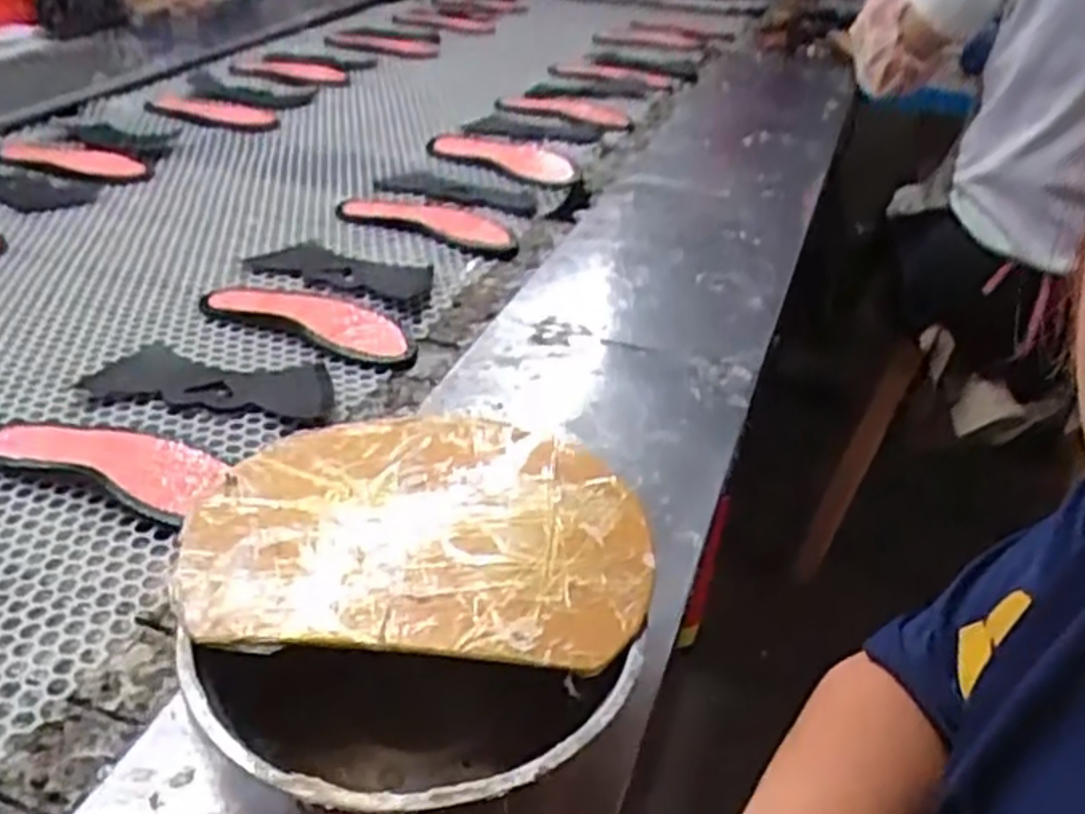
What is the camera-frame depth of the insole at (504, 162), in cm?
121.1
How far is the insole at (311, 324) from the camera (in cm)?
86.3
